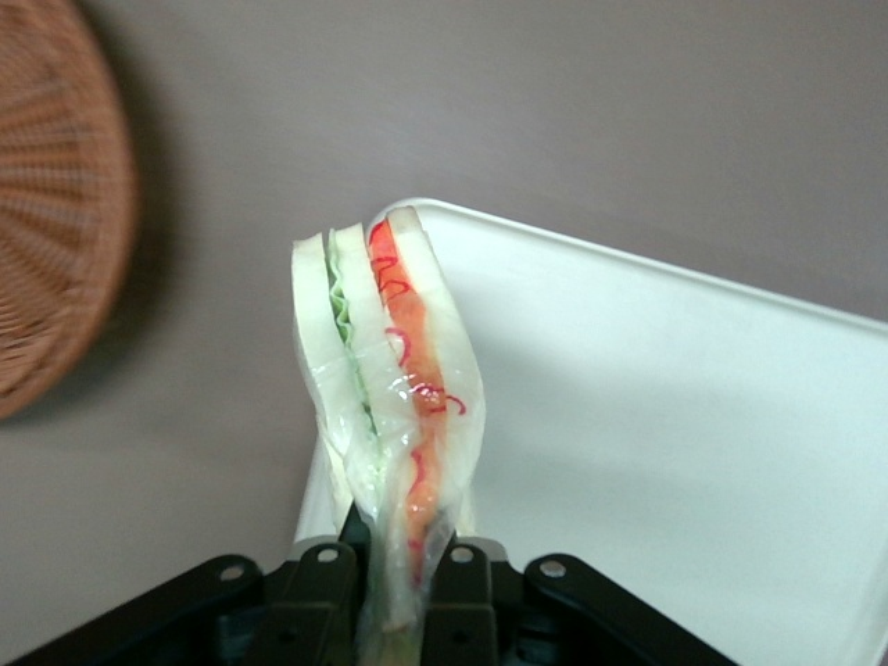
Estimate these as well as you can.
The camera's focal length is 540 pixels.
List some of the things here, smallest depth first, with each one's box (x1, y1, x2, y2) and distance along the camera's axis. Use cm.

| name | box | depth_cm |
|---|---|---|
| brown wicker basket | [0, 0, 135, 419] | 31.1 |
| white tray | [408, 200, 888, 666] | 33.0 |

